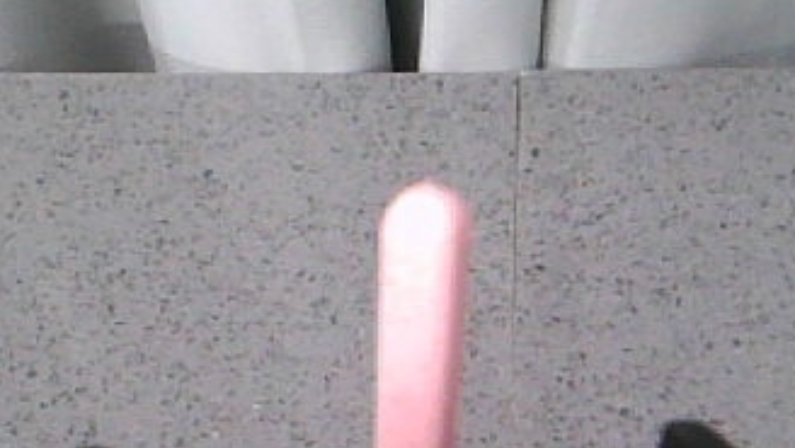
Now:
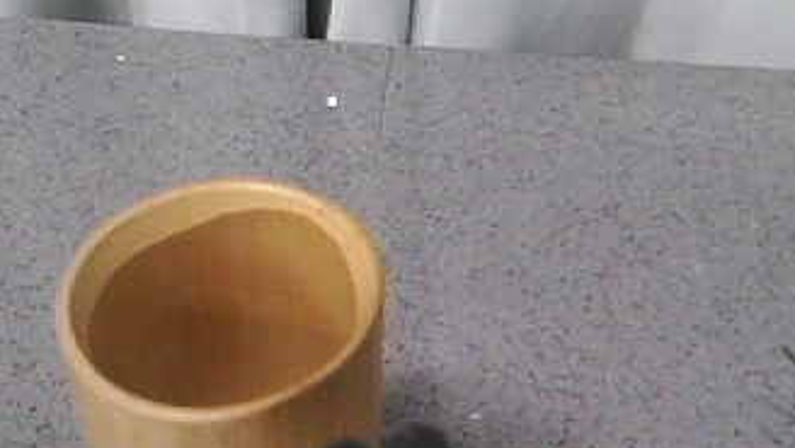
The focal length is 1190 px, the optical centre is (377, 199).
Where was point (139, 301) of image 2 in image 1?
out of view
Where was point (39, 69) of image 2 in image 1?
[17, 172]
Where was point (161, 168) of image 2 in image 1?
[200, 345]
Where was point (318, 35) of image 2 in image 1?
[407, 68]
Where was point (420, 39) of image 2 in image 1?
[562, 62]
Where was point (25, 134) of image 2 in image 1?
[1, 297]
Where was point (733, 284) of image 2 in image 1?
out of view
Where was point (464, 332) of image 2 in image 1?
out of view
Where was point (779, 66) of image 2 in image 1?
out of view
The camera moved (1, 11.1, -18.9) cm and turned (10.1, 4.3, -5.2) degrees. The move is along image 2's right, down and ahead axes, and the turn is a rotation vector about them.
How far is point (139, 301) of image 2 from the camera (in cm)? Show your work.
Same point in image 1: out of view, so can't triangulate
Depth by eye ≈ 32.0 cm
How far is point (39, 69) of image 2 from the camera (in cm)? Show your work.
Same point in image 1: (17, 172)
Lens distortion: small
Corrected for the turn = (17, 172) rotated by (-10.1, -4.3, 5.2) degrees = (-93, 347)
Parallax in y = 347 - 69 = 278 px
Pixels from centre = 347 - 199 = 148 px
Depth = (focal length · move down - pixels from centre · move ahead) / parallax = (1190 · 11.1 - 148 · (-18.9)) / 278 = (13209 - (-2797.2)) / 278 = 16006.2 / 278 = 57.6 cm
